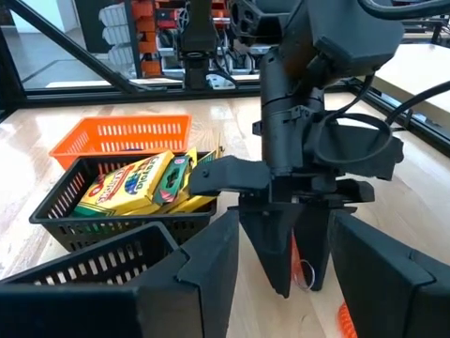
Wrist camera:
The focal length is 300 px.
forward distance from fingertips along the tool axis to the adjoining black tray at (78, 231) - 13.0 cm.
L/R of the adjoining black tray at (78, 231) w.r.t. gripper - Left.
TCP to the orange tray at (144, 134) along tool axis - 33.7 cm.
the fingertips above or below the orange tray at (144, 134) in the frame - Below.
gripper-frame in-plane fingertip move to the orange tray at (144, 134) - 17.1 cm to the left / 5.0 cm down.
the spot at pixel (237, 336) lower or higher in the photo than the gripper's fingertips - Lower.
